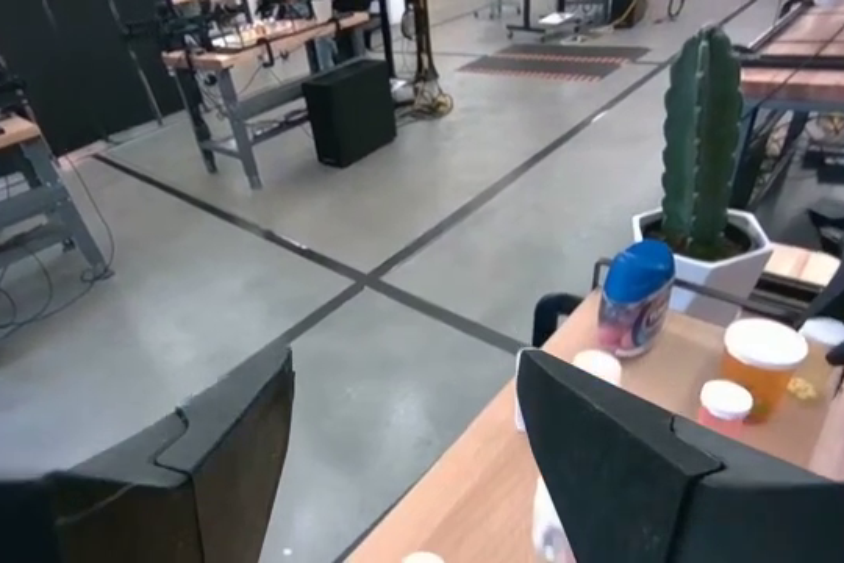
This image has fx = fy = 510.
* **range to the white cap @ (765,343) from gripper tips (cm):** 35
* **approach-axis distance from fingertips to the bottle @ (640,276) (cm):** 27
* **the bottle @ (640,276) left/right from fingers (cm; count left as positive):** -20
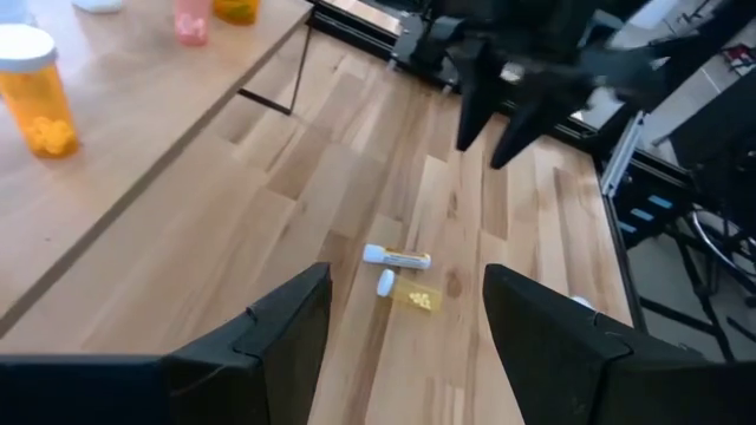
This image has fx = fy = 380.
* **range to the white cap @ (27,43) from gripper tips (cm):** 20
* **approach-axis distance from fingertips to the pinkish bottle @ (195,31) (cm):** 23
* **the pinkish bottle @ (195,31) left/right from fingers (cm; use signs: + is left):** +15
